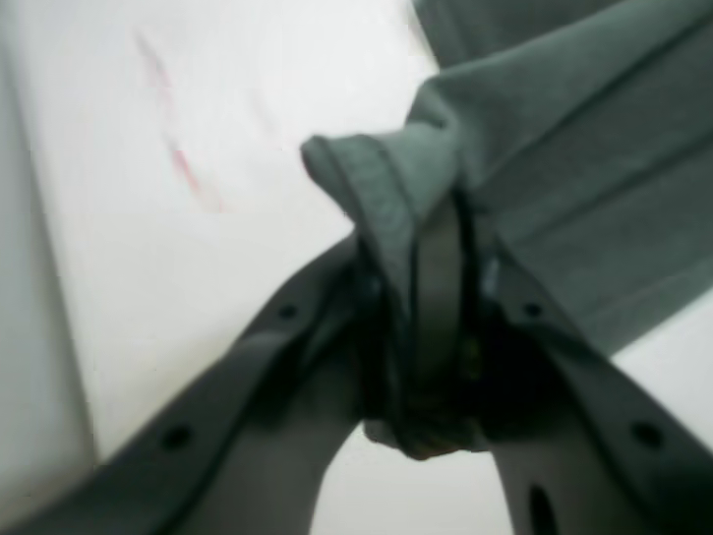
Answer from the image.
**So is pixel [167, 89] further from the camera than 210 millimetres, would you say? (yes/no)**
yes

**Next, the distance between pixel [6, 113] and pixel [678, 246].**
I get 639 millimetres.

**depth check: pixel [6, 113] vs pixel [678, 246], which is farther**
That would be pixel [6, 113].

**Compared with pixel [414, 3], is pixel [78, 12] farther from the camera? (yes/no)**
yes

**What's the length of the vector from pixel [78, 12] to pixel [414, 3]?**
It's about 358 millimetres.

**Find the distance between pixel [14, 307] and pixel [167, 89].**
Just about 287 millimetres.

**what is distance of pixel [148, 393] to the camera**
Estimated at 413 millimetres.

